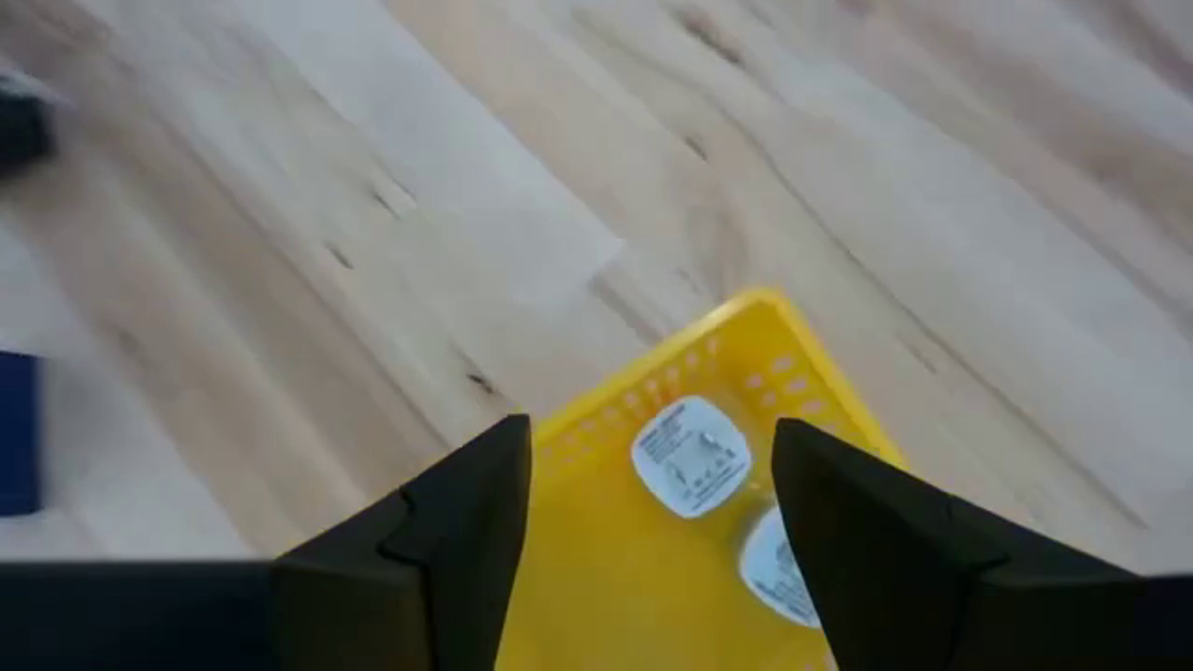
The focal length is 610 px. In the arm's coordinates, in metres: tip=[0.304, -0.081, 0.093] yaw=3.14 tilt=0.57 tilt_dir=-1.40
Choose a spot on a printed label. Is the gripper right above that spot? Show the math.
Printed label: pixel (694, 459)
Where the gripper would land: (660, 450)
Error right in the picture ~ 0.010 m
Error up in the picture ~ -0.002 m
Picture right, in the arm's axes = (cos(yaw), sin(yaw)) = (cos(3.14), sin(3.14)) = (-1.000, 0.002)
Picture up, in the arm's axes = (-sin(yaw), cos(yaw)) = (-0.002, -1.000)
Move = error right * picture right + error up * picture up = 0.010 * (-1.000, 0.002) + (-0.002) * (-0.002, -1.000) = (-0.010, 0.002) m
Target = tip + move = (0.304, -0.081) + (-0.010, 0.002) = (0.294, -0.079) m
Length of the move = sqrt((-0.010)**2 + 0.002**2) = 0.010 m
Lined up (within 0.02 m)? 0.010 < 0.02, so yes
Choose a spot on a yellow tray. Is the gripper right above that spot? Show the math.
Yellow tray: pixel (630, 599)
Where the gripper would land: (660, 450)
Error right in the picture ~ -0.011 m
Error up in the picture ~ -0.048 m
Picture right, in the arm's axes = (cos(yaw), sin(yaw)) = (cos(3.14), sin(3.14)) = (-1.000, 0.002)
Picture up, in the arm's axes = (-sin(yaw), cos(yaw)) = (-0.002, -1.000)
Move = error right * picture right + error up * picture up = -0.011 * (-1.000, 0.002) + (-0.048) * (-0.002, -1.000) = (0.011, 0.048) m
Target = tip + move = (0.304, -0.081) + (0.011, 0.048) = (0.315, -0.033) m
Length of the move = sqrt(0.011**2 + 0.048**2) = 0.049 m
Lined up (within 0.02 m)? 0.049 >= 0.02, so no
